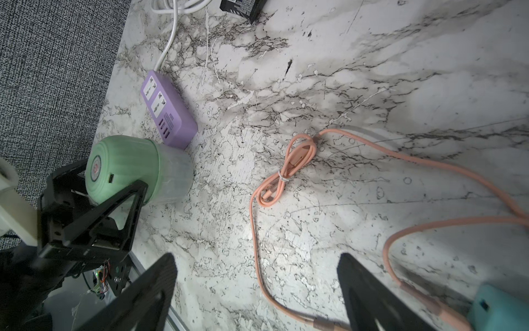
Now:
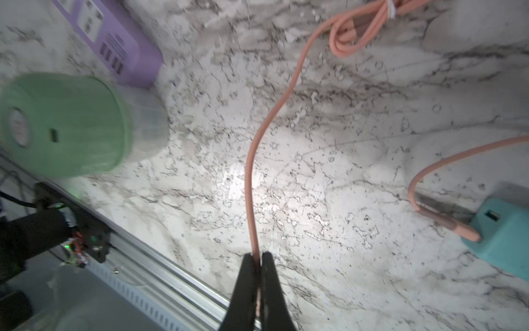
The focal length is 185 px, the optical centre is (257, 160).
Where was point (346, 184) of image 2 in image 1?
[330, 247]
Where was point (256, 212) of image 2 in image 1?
[249, 264]
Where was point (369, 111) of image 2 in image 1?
[346, 178]
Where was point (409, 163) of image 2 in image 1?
[388, 232]
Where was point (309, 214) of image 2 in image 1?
[296, 275]
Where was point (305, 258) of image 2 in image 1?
[291, 328]
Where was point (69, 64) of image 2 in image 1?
[141, 129]
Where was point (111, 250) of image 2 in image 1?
[127, 284]
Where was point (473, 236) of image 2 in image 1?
[464, 328]
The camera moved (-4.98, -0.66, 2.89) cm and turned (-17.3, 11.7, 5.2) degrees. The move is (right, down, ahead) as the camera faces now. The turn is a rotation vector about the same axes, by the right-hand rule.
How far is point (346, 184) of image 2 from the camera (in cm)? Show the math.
Match in image 1: (330, 247)
Lens distortion: small, but non-square pixels can throw off triangulation
Depth by eye ≈ 17.6 cm
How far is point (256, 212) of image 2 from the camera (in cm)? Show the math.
Match in image 1: (249, 264)
Lens distortion: small, but non-square pixels can throw off triangulation
Depth by eye ≈ 21.4 cm
